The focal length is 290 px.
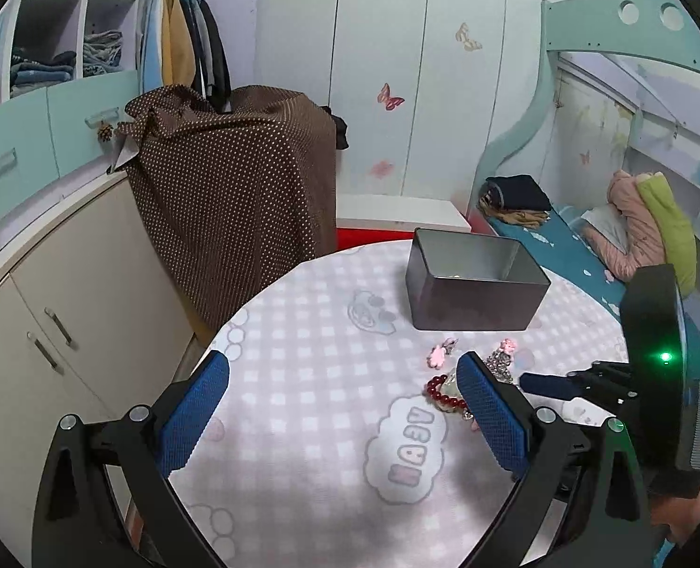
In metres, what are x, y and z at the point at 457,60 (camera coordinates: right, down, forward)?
(0.509, -1.023, 0.966)

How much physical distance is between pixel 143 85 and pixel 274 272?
2.407ft

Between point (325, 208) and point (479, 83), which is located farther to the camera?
point (479, 83)

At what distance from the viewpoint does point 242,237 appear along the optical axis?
2.252ft

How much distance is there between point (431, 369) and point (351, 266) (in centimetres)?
17.2

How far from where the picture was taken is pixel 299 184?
61.2cm

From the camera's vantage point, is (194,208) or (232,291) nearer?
(194,208)

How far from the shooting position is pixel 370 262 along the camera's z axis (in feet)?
1.240

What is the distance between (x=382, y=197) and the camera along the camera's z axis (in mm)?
1387

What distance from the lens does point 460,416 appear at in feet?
0.698

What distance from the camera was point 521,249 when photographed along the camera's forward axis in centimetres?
31.5

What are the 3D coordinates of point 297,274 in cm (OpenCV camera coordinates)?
(-6.4, -1.2, 35.1)

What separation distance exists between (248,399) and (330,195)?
843mm

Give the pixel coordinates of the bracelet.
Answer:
[444, 393]

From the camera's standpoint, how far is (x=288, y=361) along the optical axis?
0.250m

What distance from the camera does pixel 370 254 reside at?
0.393 meters

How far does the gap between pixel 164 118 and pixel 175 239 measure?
1.163ft
